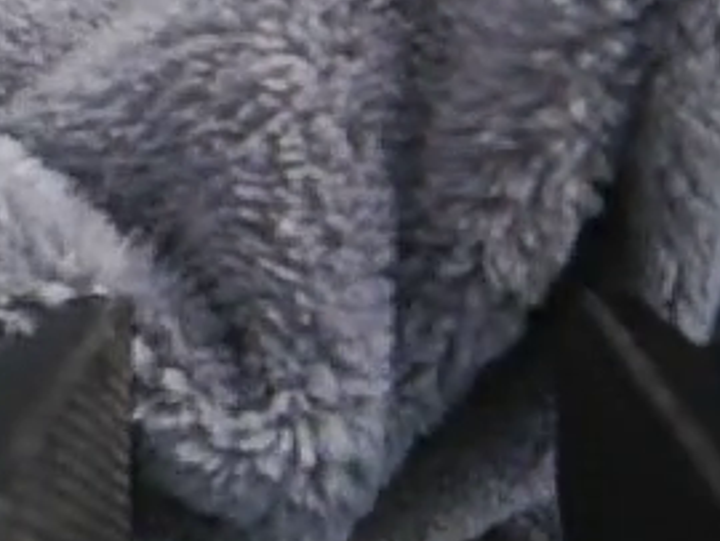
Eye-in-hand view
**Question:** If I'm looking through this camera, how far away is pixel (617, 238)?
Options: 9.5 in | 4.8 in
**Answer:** 4.8 in

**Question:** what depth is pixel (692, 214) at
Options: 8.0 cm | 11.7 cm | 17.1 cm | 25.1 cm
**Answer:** 11.7 cm

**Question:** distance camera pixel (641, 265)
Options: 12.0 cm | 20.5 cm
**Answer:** 12.0 cm

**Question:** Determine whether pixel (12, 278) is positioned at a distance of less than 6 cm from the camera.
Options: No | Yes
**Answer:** No

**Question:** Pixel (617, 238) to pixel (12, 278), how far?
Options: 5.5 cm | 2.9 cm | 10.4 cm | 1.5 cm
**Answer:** 5.5 cm

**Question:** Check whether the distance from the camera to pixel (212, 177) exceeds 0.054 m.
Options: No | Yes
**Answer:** Yes

